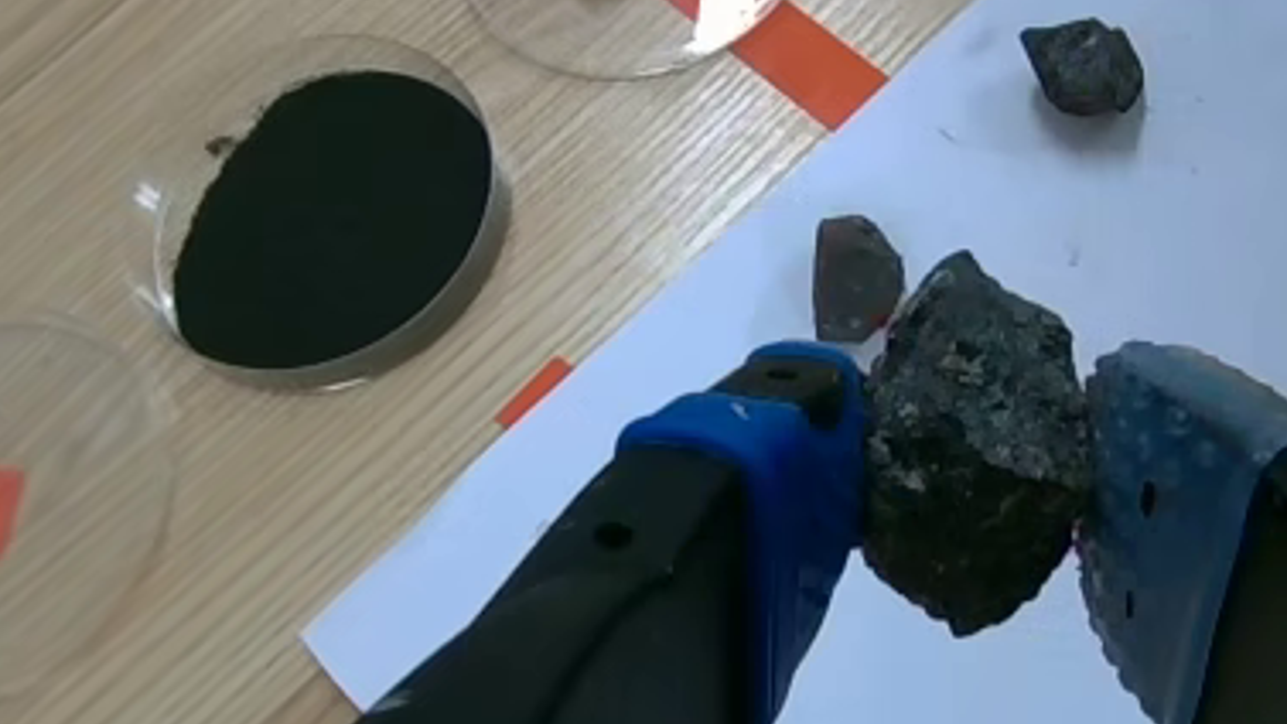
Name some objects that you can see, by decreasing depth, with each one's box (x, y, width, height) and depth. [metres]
- black powder: [171, 72, 321, 297], 0.306 m
- clear glass petri dish: [130, 34, 379, 355], 0.301 m

